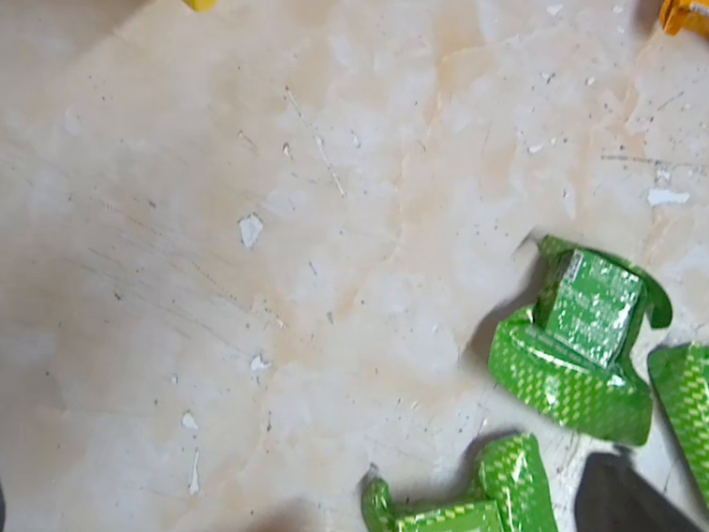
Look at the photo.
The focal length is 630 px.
Tell me if point x=612, y=487 is nearer to the camera than 5cm. Answer yes or no.

No

In this picture, how far from the camera is point x=485, y=161? Give it in cm. No need to be exact. Just the number.

32

If I'm looking through this camera, how far away is point x=94, y=131? Give it in cm. No need to be exact. Just the number.

28

